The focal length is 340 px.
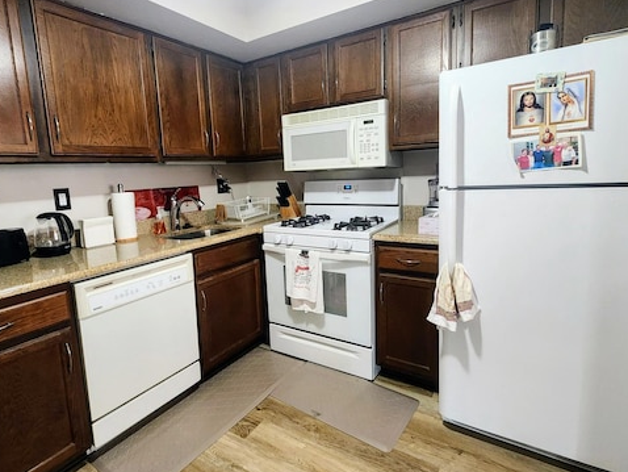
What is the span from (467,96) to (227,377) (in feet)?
6.75

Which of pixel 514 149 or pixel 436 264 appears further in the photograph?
pixel 436 264

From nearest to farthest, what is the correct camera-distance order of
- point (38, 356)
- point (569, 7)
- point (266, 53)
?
point (38, 356), point (569, 7), point (266, 53)

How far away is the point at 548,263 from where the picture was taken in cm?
139

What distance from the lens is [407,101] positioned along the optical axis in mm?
2108

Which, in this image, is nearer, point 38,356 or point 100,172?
point 38,356

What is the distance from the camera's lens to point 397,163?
2.36 m

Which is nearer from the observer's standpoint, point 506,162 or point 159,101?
point 506,162

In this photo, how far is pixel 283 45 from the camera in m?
2.38

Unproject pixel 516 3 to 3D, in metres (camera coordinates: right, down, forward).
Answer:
(1.05, -1.22, 1.77)

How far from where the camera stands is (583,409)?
1.44 meters

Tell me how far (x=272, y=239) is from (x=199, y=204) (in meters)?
0.82

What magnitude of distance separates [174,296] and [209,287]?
248mm

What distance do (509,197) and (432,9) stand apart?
1.30 meters

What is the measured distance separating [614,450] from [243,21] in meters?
2.92

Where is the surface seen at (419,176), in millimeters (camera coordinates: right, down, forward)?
(748, -432, 2454)

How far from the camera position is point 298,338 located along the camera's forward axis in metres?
2.37

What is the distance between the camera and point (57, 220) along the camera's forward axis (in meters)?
1.72

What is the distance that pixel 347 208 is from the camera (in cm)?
262

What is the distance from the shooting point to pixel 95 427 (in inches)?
60.9

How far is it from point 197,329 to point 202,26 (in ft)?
6.05

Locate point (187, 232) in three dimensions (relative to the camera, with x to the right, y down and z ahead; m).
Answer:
(-0.93, -0.04, 2.43)

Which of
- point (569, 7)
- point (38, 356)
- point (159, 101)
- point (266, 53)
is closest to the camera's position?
point (38, 356)
